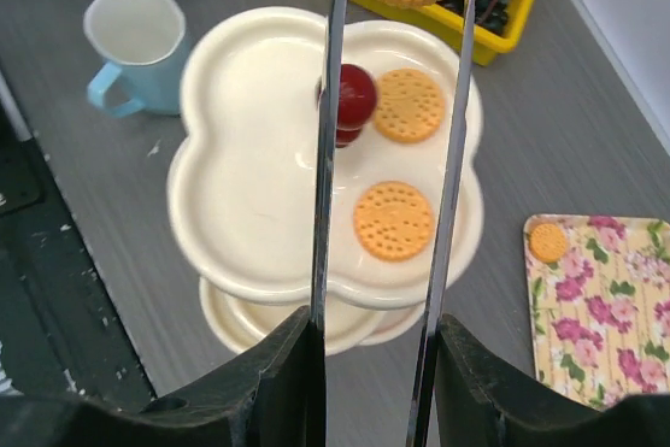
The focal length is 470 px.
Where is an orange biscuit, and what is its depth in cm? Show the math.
Pixel: (546, 237)
Endpoints: (548, 223), (548, 263)
Size in pixels = 263 − 223 = 40 px
True size ≈ 4.9 cm
Depth = focal length × true size ÷ size in pixels = 470 × 4.9 ÷ 40 = 57.6 cm
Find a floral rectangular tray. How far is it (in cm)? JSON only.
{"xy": [607, 305], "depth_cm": 56.9}
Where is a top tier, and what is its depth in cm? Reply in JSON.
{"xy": [241, 181], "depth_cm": 27.3}
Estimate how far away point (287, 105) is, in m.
0.283
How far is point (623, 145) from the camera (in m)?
0.630
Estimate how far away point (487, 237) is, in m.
0.560
